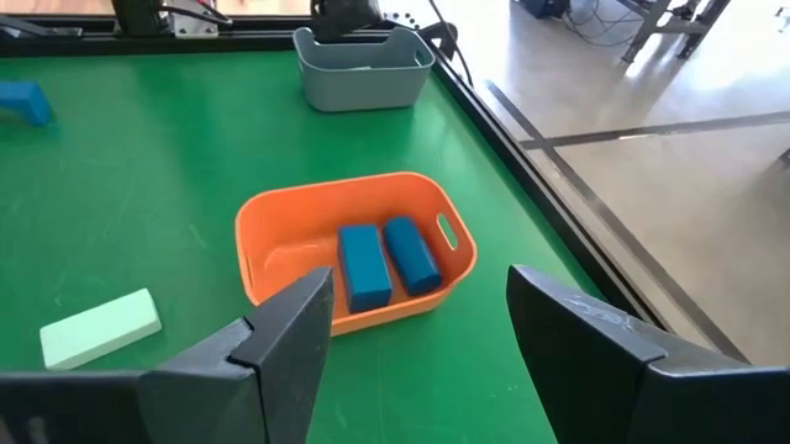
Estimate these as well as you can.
Relative to the fingertips, is the dark blue block seen at (22, 99) or the pale mint-green block seen at (100, 331) nearer? Reply in plain English. Closer one's the pale mint-green block.
With 26 centimetres more along my pointing direction, would I still be short of the orange tray seen at (291, 220)? Return a boolean. false
left or right of the gripper, the orange tray seen at (291, 220)? Reply in plain English. Should be left.
